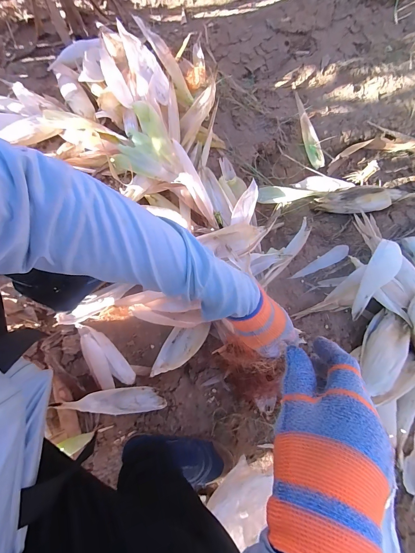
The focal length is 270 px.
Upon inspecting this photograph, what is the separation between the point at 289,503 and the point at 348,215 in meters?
0.78

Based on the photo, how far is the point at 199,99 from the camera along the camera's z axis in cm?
68.3

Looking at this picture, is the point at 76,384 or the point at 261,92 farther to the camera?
the point at 261,92

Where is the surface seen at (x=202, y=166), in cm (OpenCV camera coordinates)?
(-1.3, -29.5, 72.6)

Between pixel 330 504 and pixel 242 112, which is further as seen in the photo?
pixel 242 112

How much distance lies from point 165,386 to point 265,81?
3.090 ft

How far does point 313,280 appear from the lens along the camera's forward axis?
2.287 ft

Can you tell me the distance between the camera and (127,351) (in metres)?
0.65

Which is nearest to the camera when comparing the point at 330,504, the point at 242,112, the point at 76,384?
the point at 330,504

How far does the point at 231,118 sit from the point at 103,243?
2.464 ft

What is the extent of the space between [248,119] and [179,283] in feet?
2.40

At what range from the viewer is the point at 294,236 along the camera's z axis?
29.06 inches

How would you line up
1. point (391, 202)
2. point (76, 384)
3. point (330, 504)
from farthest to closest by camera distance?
point (391, 202) > point (76, 384) > point (330, 504)

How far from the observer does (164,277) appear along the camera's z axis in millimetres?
264

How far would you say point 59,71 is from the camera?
2.504 ft

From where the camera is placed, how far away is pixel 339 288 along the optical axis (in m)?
0.65

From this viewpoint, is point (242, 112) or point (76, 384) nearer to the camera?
point (76, 384)

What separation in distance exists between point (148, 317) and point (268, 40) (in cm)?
96.4

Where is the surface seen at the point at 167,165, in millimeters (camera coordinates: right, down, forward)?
(-95, -266, 649)

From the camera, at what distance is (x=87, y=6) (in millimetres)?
866

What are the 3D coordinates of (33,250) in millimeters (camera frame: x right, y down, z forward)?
(-143, -22, 222)

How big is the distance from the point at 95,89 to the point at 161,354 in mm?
722

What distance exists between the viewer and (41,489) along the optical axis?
272 mm
